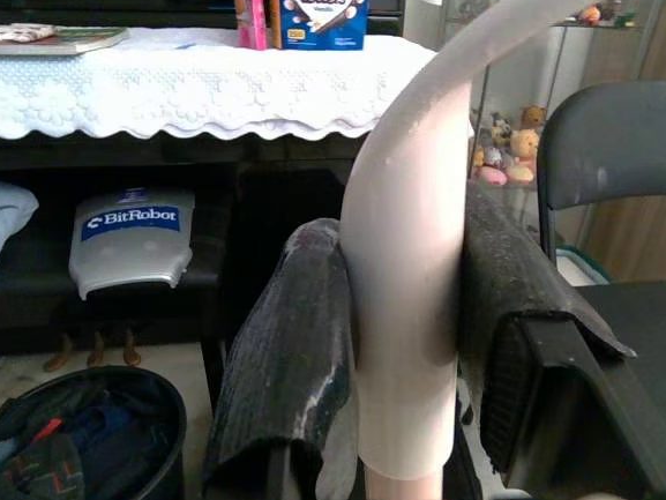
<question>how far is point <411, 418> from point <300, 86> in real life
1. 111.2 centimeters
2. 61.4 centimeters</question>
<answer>2</answer>
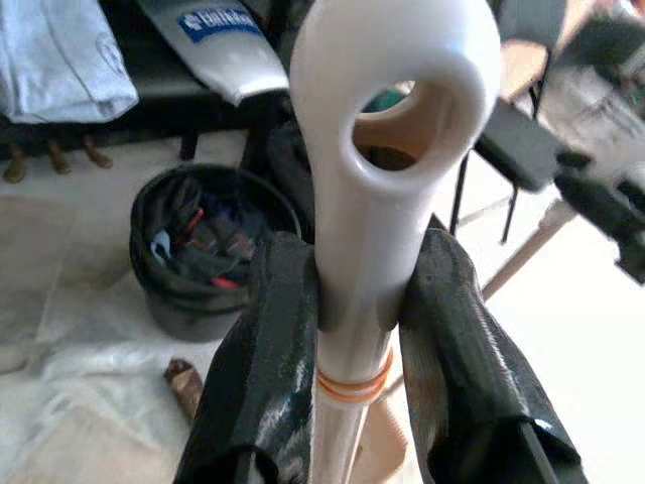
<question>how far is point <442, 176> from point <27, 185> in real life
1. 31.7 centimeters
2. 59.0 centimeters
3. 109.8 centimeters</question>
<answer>3</answer>
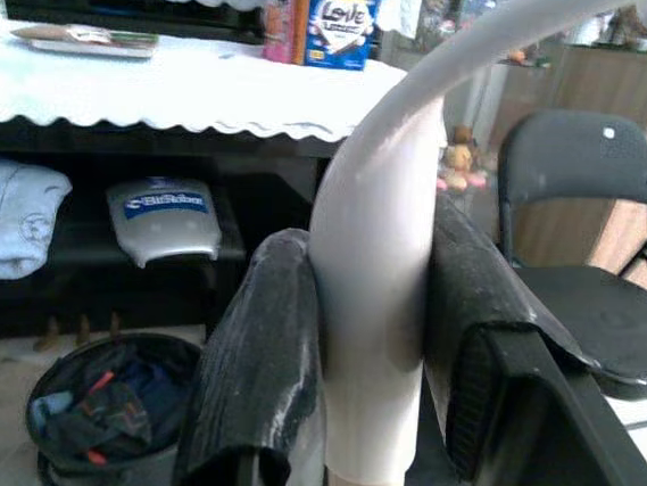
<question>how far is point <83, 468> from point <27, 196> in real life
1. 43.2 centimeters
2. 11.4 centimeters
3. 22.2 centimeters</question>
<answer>1</answer>
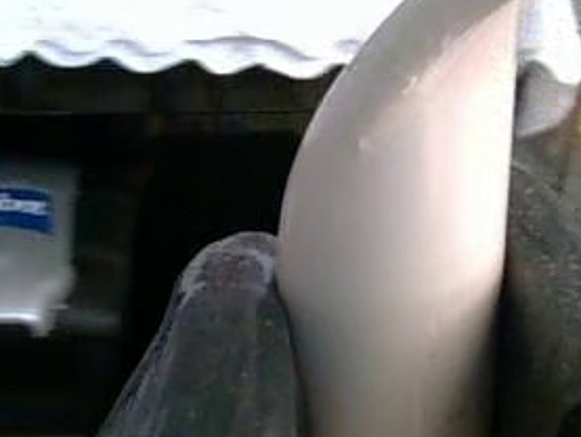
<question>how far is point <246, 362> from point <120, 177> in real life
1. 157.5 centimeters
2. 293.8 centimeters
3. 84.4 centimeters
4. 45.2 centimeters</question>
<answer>3</answer>
